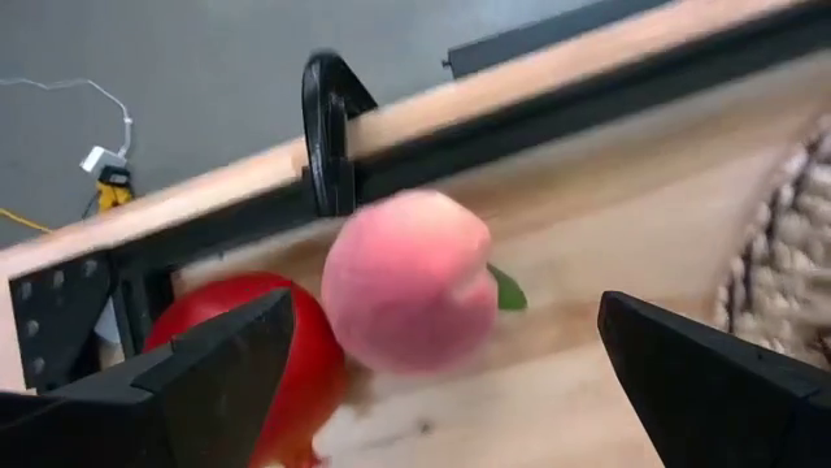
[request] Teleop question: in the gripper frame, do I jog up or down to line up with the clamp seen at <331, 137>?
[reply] Move the gripper up.
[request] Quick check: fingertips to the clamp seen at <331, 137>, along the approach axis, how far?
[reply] 9.3 cm.
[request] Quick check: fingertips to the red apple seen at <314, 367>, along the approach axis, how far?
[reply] 3.5 cm.
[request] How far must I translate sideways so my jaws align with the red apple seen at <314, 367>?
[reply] It's 4.9 cm to the left.
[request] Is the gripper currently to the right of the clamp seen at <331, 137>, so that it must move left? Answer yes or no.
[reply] Yes
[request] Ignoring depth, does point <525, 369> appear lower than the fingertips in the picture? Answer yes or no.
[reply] Yes.
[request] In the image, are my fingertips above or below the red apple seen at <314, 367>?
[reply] The fingertips appear above the red apple seen at <314, 367> in the image.
